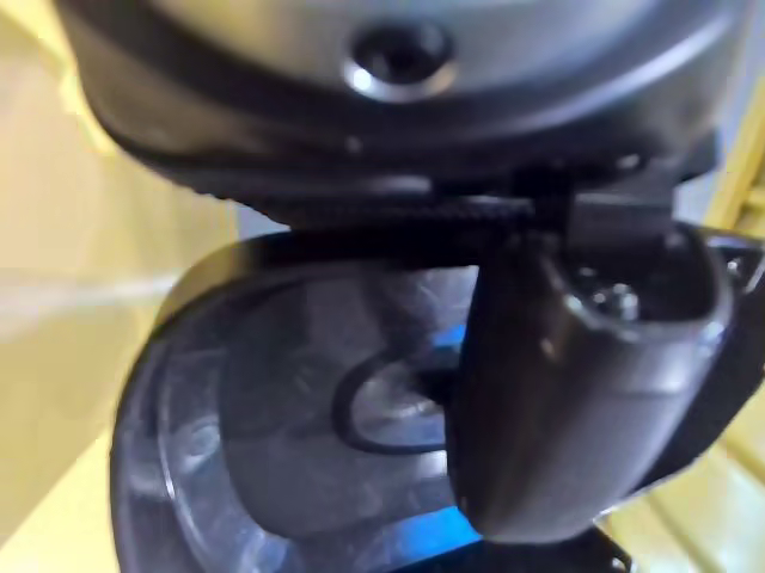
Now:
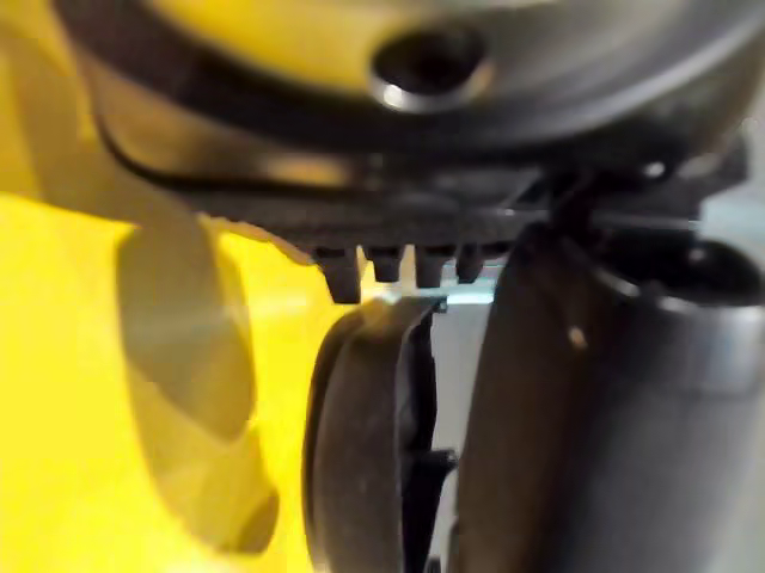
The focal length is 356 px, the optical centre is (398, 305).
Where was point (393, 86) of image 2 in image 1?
moved
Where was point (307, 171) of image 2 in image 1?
moved
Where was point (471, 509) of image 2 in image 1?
on the gripper
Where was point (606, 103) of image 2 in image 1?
moved
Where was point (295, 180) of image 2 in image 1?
moved
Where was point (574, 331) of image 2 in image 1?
on the gripper
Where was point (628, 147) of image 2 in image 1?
on the gripper
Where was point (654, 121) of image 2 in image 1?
on the gripper
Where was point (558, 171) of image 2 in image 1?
on the gripper
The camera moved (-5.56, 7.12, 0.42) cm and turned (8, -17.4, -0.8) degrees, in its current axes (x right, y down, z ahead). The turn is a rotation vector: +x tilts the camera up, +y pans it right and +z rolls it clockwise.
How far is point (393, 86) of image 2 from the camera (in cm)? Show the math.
Same point in image 1: it moved, so can't triangulate
Depth by eye ≈ 4.2 cm
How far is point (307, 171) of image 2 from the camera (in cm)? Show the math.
Same point in image 1: it moved, so can't triangulate
Depth by eye ≈ 4.8 cm
